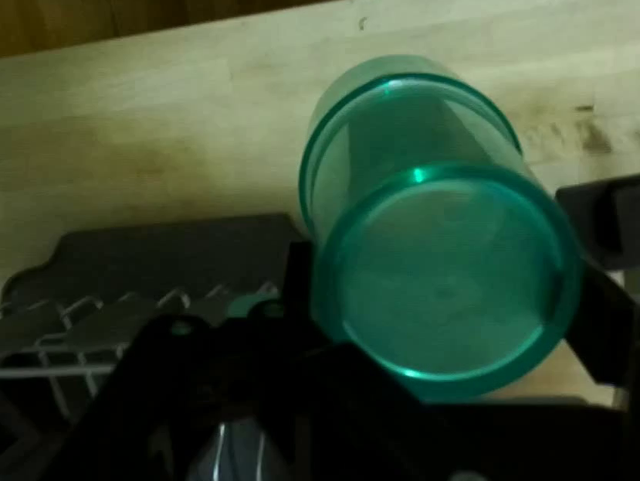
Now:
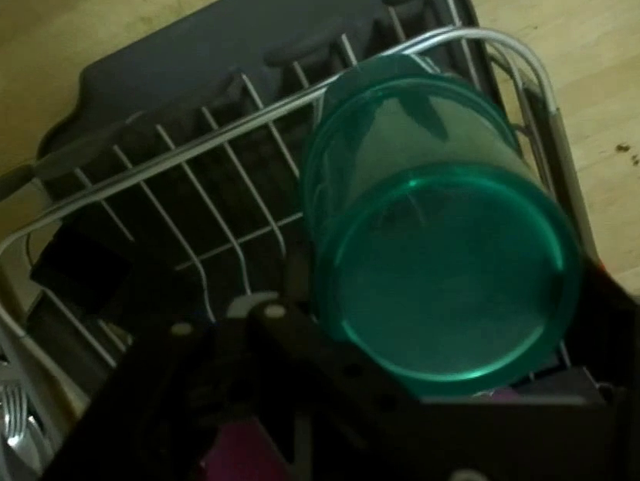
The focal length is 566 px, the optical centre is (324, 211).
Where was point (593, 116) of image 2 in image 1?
hidden
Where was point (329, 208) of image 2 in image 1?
moved
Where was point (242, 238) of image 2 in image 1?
hidden
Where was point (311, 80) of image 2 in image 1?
hidden
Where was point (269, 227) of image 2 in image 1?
hidden
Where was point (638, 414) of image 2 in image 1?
on the gripper
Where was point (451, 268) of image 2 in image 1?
moved
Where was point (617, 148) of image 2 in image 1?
hidden
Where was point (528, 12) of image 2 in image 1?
hidden
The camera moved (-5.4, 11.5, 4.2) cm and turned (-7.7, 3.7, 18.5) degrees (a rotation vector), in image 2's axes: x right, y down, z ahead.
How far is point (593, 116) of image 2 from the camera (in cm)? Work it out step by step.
Match in image 1: hidden, so can't triangulate
Depth by eye ≈ 41.6 cm
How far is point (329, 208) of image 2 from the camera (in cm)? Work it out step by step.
Match in image 1: it moved, so can't triangulate
Depth by eye ≈ 16.8 cm
